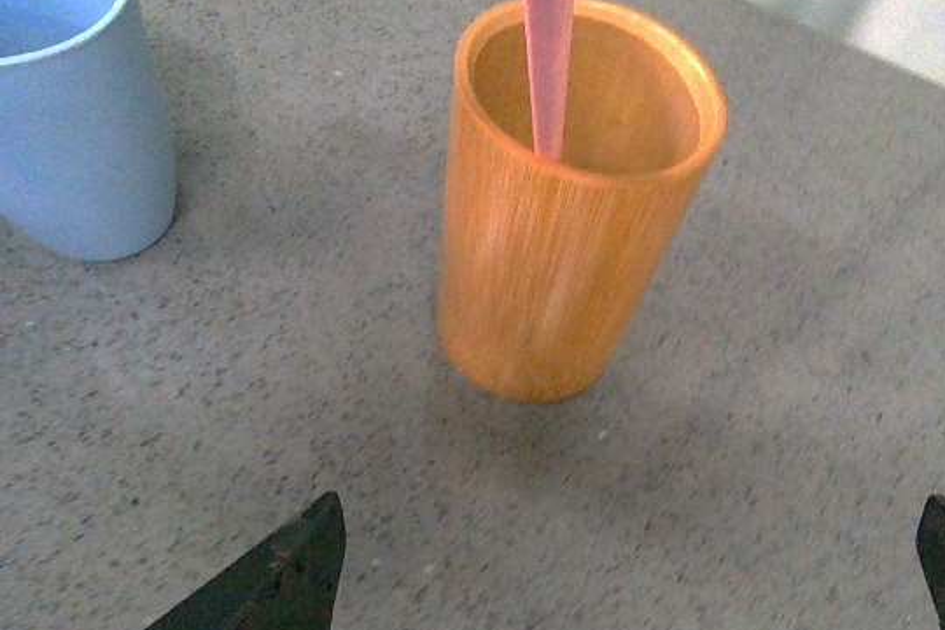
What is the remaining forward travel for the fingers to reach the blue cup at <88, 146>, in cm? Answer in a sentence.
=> The blue cup at <88, 146> lies ahead of the gripper tips, along the gripper axis, by 13.9 centimeters.
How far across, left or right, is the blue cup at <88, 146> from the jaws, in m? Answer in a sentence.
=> The lateral shift required before the jaws line up with the blue cup at <88, 146> is 0.153 meters to the left.
